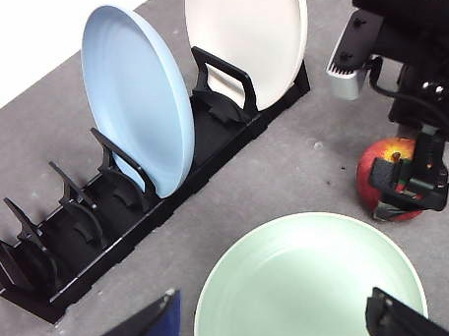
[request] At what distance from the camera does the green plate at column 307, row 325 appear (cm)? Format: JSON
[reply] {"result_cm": 40}
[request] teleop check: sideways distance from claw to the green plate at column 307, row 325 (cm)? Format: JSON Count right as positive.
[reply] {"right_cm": 3}
